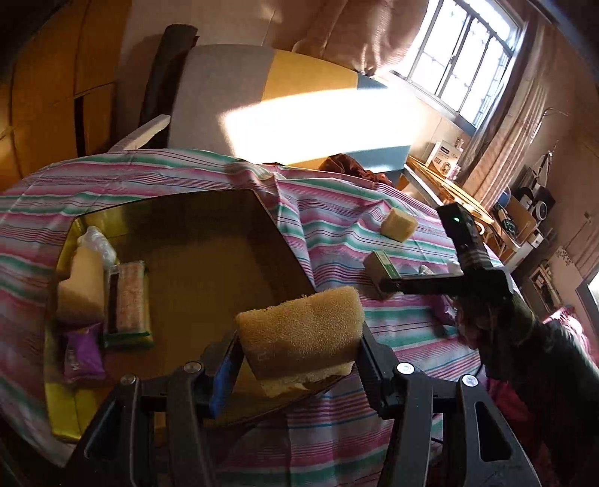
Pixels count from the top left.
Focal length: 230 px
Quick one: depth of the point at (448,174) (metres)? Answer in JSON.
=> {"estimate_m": 1.114}
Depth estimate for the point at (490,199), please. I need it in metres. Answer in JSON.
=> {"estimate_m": 1.292}
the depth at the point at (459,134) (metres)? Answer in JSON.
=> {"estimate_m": 1.167}
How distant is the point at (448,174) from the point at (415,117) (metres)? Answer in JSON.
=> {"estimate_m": 0.441}
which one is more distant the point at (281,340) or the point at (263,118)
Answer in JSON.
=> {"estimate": "point at (263,118)"}
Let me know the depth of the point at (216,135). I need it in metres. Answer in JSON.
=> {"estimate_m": 0.822}
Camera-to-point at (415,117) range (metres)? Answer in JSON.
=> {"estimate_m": 0.888}
